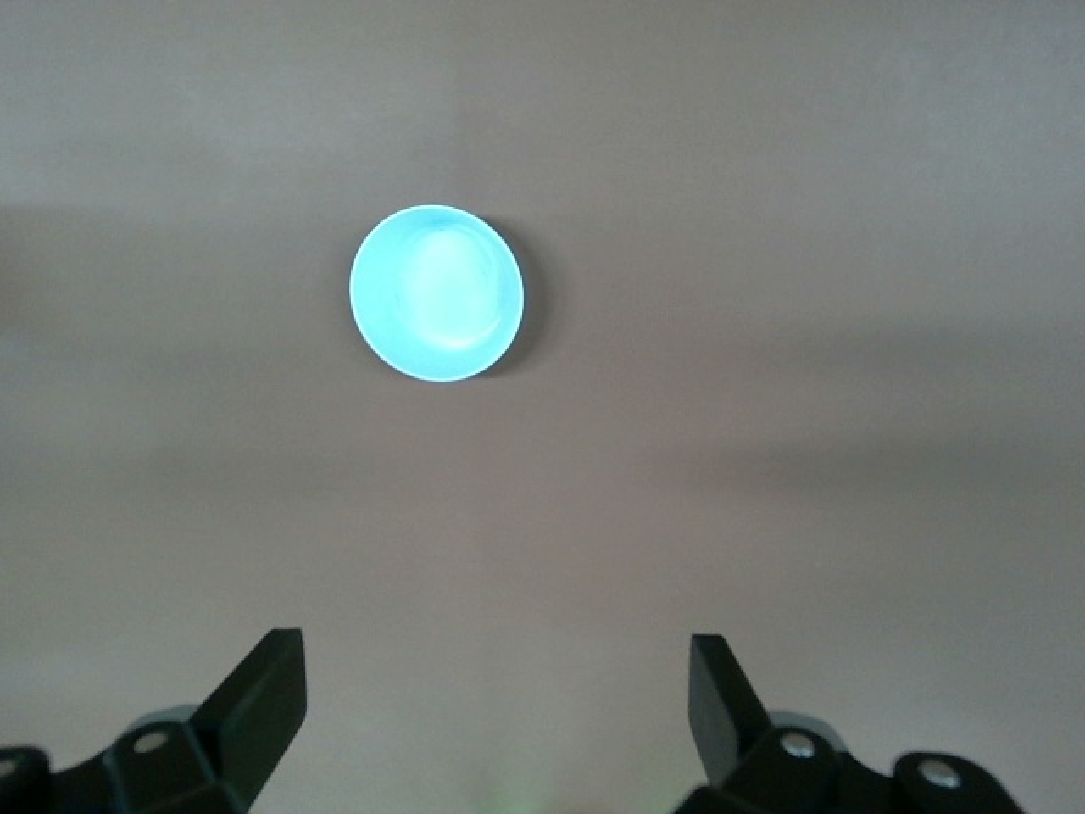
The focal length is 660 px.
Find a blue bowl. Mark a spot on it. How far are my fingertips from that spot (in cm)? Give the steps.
Where the fingertips would meet: pixel (503, 648), depth: about 16.4 cm
Blue bowl: pixel (434, 278), depth: about 48.3 cm
Ahead = object depth - fingertip depth = 48.3 - 16.4 = 31.9 cm
Right of the fingertips: about -7.2 cm
Down from the fingertips: about -15.6 cm
Total distance = sqrt(ahead^2 + right^2 + down^2) = sqrt(31.9^2 + (-7.2)^2 + (-15.6)^2) = 36.2 cm
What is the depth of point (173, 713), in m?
0.627
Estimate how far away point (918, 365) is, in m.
0.474
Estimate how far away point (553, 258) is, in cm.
47.6
